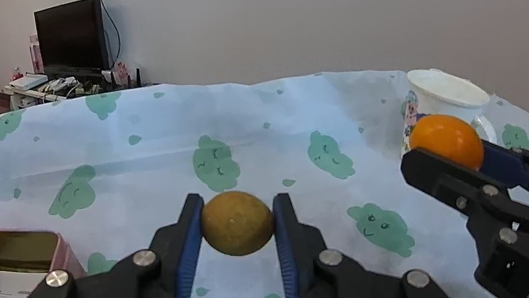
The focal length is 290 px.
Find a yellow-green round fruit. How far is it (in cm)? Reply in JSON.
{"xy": [236, 222], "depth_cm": 10.1}
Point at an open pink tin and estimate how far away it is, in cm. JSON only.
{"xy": [2, 238], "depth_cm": 14.6}
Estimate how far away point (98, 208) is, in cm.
23.5
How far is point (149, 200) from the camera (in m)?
0.246
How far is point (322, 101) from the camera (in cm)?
33.4
